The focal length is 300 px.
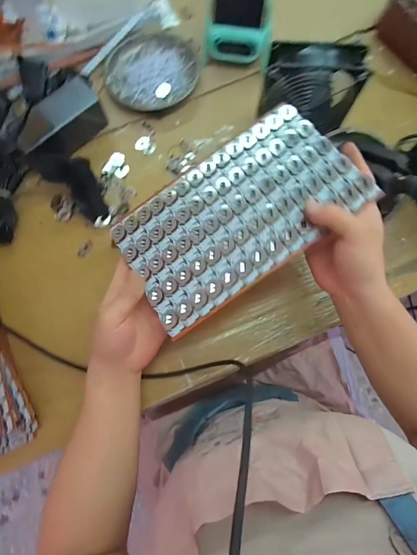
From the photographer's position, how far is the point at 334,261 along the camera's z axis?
293 mm

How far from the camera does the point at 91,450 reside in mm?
304

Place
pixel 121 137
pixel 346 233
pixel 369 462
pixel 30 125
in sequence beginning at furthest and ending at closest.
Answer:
pixel 121 137, pixel 30 125, pixel 346 233, pixel 369 462

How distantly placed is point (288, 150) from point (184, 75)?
251 millimetres

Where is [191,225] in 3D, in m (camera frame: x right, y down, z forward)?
(-0.019, -0.057, 0.326)

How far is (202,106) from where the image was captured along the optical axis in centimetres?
46.4

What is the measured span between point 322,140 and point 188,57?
286 millimetres

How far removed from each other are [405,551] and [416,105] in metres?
0.52

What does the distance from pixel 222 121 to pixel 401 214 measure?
0.970 ft

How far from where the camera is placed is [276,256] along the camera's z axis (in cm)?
29.5

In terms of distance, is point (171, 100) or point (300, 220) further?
point (171, 100)

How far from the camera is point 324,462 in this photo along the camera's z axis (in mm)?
231

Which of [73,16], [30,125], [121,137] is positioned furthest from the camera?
[73,16]

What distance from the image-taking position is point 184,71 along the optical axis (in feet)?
1.51

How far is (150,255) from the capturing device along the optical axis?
0.33m

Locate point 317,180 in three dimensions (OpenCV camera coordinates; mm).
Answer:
(111, -100, 309)

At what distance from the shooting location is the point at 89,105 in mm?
397

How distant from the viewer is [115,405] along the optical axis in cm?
32.4

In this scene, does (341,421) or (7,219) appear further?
(7,219)

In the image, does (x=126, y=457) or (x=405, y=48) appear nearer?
(x=126, y=457)

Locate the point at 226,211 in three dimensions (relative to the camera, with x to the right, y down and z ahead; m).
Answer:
(0.019, -0.071, 0.321)

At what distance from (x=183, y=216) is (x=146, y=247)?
52mm

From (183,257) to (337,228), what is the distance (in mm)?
153
